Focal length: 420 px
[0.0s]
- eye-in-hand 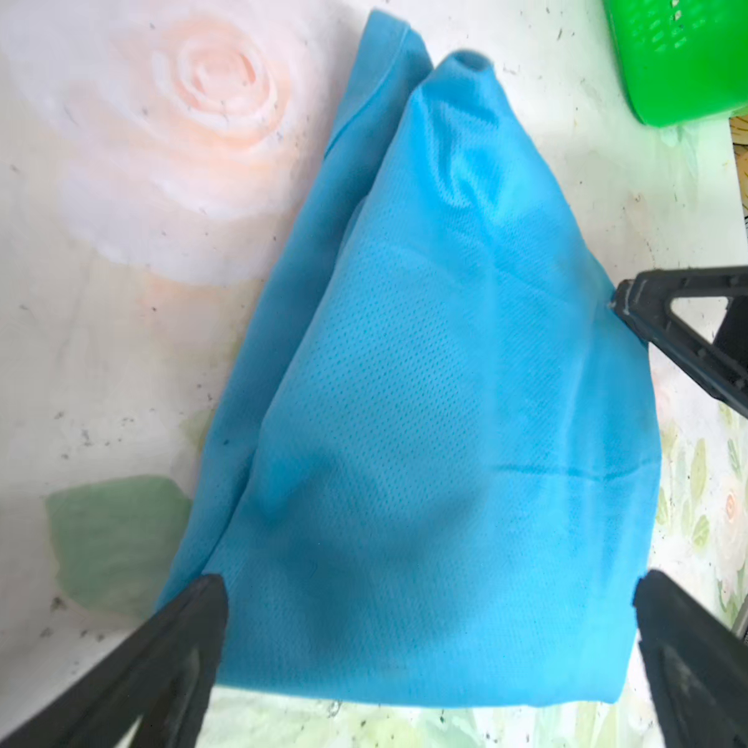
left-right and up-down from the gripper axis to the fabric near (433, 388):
Right by 0.00 m and up by 0.02 m.
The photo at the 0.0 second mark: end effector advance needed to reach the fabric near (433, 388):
0.05 m.
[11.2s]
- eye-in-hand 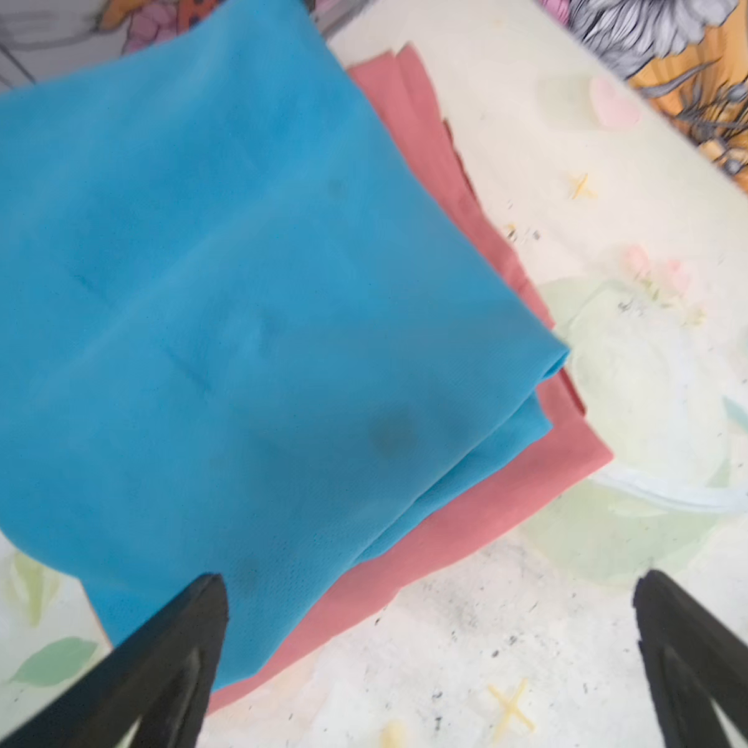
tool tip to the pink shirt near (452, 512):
0.09 m.
